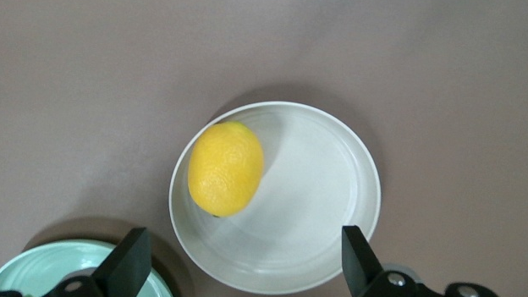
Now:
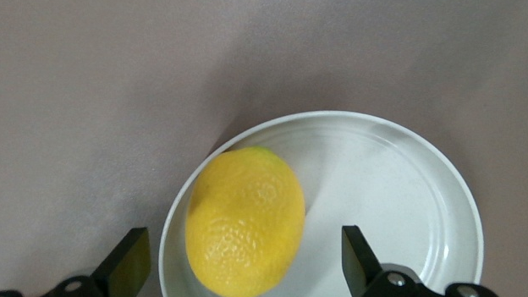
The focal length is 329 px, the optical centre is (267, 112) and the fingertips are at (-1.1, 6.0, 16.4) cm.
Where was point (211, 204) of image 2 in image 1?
[205, 153]
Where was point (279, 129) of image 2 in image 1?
[253, 111]
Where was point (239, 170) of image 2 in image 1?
[223, 134]
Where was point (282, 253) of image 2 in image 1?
[246, 185]
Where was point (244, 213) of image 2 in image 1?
[224, 159]
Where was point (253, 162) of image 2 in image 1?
[231, 130]
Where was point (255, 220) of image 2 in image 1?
[230, 164]
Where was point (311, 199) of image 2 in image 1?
[272, 159]
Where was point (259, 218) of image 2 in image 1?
[233, 163]
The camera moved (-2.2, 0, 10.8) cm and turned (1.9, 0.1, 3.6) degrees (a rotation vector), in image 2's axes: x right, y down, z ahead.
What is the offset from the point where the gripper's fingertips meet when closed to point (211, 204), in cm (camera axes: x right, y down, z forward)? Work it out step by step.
In image 1: (205, 153)
Lens distortion: small
Corrected for the turn = (205, 153) rotated by (-1.9, -0.1, -3.6) degrees = (207, 168)
Shift in y = 168 - 204 = -36 px
Pixels from centre = 168 - 112 = 56 px
Depth = (focal length · move down - pixels from centre · move ahead) / shift = (329 · 0 - 56 · 10.8) / (-36) = (0 - 604.8) / (-36) = -604.8 / (-36) = 16.8 cm
Right of the camera = (x - centre x) · depth / focal length = (211 - 267) · 16.8 / 329 = -2.9 cm
Down from the camera = (y - centre y) · depth / focal length = (204 - 112) · 16.8 / 329 = 4.7 cm
From the fingertips = (right, down, depth) - fingertips = (-2.9, 4.7, 16.8) - (-1.1, 6.0, 16.4) = (-1.8, -1.3, 0.4) cm
Between the fingers? maybe
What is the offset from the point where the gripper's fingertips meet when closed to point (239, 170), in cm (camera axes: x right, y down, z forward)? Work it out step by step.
In image 1: (223, 134)
Lens distortion: small
Corrected for the turn = (223, 134) rotated by (-1.9, -0.1, -3.6) degrees = (224, 148)
Shift in y = 148 - 170 = -22 px
Pixels from centre = 148 - 112 = 36 px
Depth = (focal length · move down - pixels from centre · move ahead) / shift = (329 · 0 - 36 · 10.8) / (-22) = (0 - 388.8) / (-22) = -388.8 / (-22) = 17.7 cm
Right of the camera = (x - centre x) · depth / focal length = (239 - 267) · 17.7 / 329 = -1.5 cm
Down from the camera = (y - centre y) · depth / focal length = (170 - 112) · 17.7 / 329 = 3.1 cm
From the fingertips = (right, down, depth) - fingertips = (-1.5, 3.1, 17.7) - (-1.1, 6.0, 16.4) = (-0.4, -2.9, 1.3) cm
Between the fingers? no
